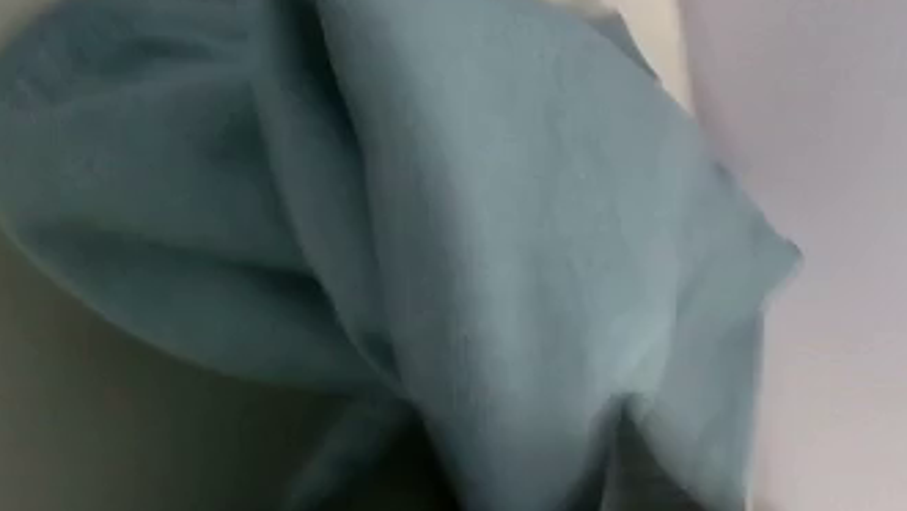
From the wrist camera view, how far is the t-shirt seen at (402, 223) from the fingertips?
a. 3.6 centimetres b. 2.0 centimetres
a. 3.6 centimetres
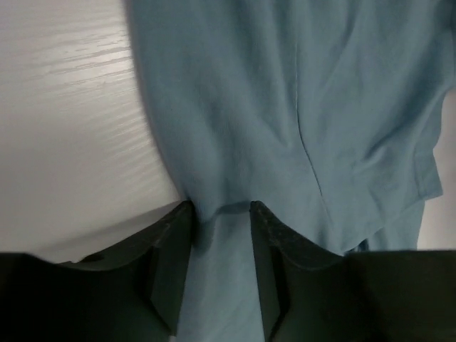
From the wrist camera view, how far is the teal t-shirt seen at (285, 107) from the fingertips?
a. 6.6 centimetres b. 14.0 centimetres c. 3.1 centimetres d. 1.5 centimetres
a. 6.6 centimetres
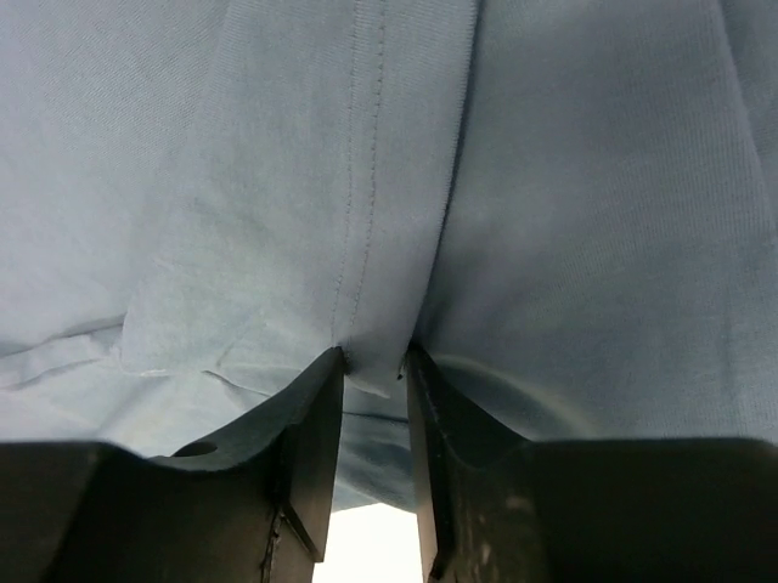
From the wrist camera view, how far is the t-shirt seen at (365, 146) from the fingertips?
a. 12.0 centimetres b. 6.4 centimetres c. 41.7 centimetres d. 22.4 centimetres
b. 6.4 centimetres
